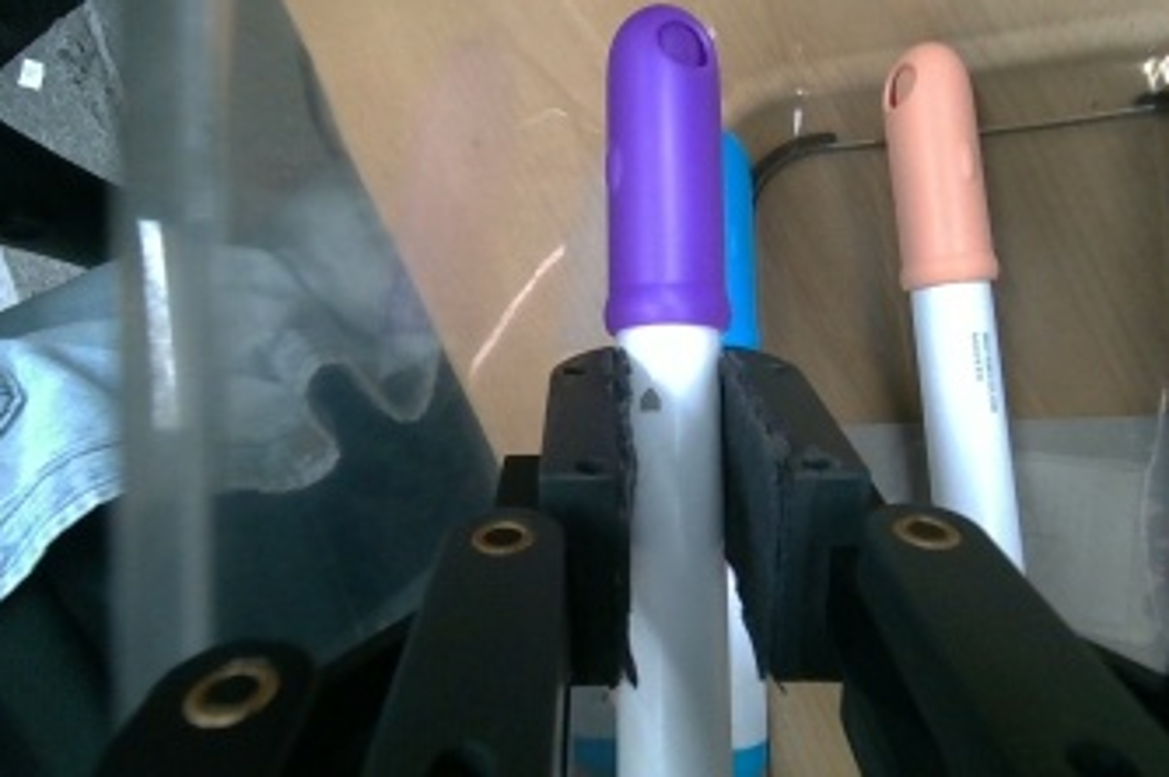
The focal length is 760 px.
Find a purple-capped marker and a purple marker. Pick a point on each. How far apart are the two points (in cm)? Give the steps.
Purple-capped marker: at (663, 173), depth ≈ 10.7 cm
Purple marker: at (666, 288), depth ≈ 10.4 cm
Difference in the image plane ≈ 1.7 cm
Depth difference = 10.7 - 10.4 = 0.3 cm
Distance = √(difference in the image plane² + depth difference²) = √(1.7² + 0.3²) = 1.7 cm
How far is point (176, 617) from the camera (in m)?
0.21
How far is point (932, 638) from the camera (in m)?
0.06
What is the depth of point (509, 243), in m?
0.19
